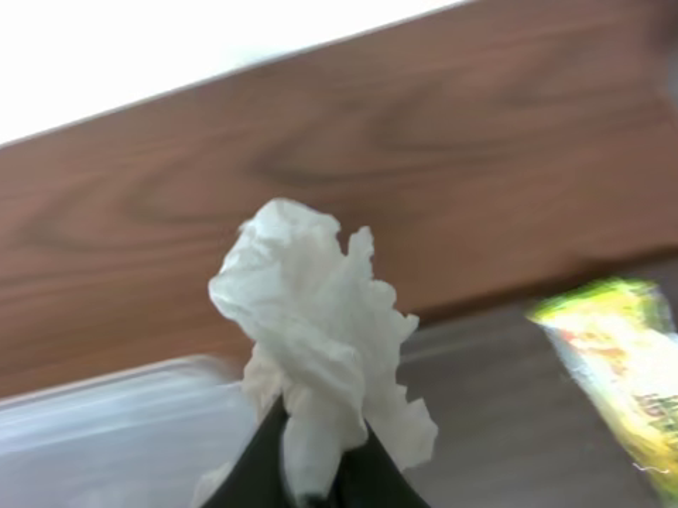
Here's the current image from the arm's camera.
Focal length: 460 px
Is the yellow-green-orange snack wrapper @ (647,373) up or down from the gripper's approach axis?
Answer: In the gripper frame, the vertical direction toward the yellow-green-orange snack wrapper @ (647,373) is down.
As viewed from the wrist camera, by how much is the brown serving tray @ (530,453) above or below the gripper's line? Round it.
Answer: The brown serving tray @ (530,453) is 15 centimeters down.
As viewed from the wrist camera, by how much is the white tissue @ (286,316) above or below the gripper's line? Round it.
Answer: The white tissue @ (286,316) is 2 centimeters up.
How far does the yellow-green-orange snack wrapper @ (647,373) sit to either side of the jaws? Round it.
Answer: That's 19 centimeters to the right.
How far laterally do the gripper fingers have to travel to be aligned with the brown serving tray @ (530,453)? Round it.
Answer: 13 centimeters to the right, more or less.
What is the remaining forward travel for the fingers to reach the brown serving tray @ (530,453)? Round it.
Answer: Looks like 12 centimeters.
